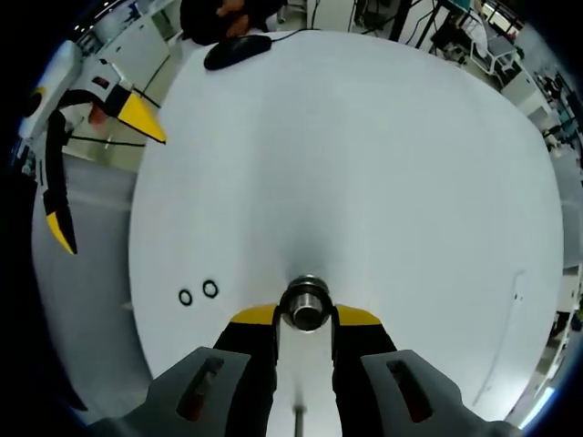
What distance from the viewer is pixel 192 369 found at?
0.043 m

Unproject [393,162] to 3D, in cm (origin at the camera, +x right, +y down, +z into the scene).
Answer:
(9.7, -6.2, 17.6)

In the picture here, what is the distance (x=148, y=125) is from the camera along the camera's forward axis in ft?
0.292

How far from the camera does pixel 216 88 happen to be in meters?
0.202

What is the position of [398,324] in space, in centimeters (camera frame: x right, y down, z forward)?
(9.8, 10.0, 15.3)

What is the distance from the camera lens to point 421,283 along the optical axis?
6.19 inches

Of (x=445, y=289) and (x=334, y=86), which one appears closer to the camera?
(x=445, y=289)

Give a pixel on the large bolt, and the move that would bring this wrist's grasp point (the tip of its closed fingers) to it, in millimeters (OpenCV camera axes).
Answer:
(305, 304), offset (0, -13, -17)

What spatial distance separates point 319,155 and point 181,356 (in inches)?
10.78

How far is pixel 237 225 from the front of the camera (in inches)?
6.82

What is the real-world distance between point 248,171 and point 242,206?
0.035m

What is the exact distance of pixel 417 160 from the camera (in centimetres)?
17.5

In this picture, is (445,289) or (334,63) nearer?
(445,289)

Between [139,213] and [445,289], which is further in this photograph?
[139,213]

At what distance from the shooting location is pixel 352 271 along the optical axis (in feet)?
0.535

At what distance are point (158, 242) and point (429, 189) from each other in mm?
303

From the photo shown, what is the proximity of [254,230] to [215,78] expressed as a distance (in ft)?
0.774

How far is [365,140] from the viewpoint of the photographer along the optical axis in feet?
0.592
